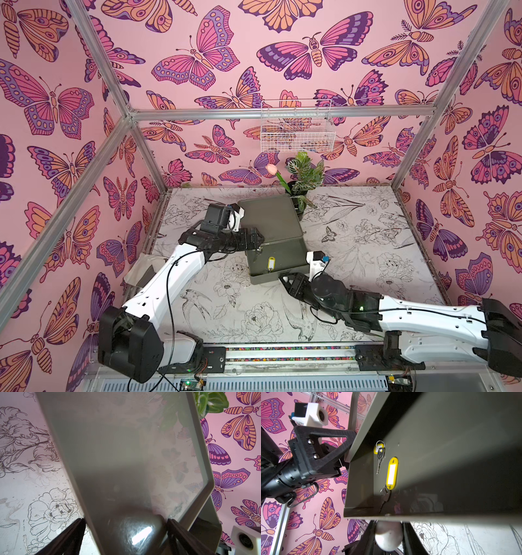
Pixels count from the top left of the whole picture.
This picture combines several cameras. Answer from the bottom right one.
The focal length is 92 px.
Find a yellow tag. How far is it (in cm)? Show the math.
Position in the image: (392, 473)
Opposite edges: (390, 489), (394, 457)
Size in pixels = √((394 - 390)² + (489 - 457)²) = 32 px
Actual size ≈ 4.8 cm
Depth = focal length · actual size / size in pixels = 92 · 4.8 / 32 = 13.8 cm
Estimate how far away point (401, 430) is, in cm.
13.4
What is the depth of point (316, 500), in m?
0.52
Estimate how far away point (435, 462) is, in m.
0.09
